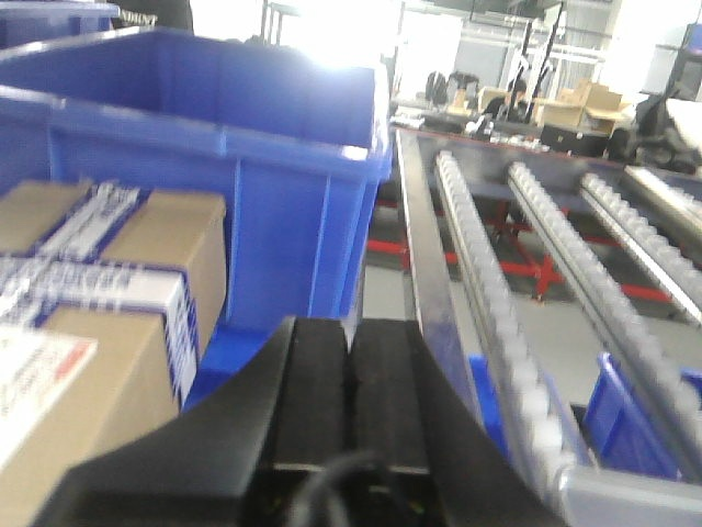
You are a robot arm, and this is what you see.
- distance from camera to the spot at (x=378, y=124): 47.6 cm
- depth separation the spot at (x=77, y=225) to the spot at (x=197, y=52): 44.1 cm
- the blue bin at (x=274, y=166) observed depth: 38.8 cm
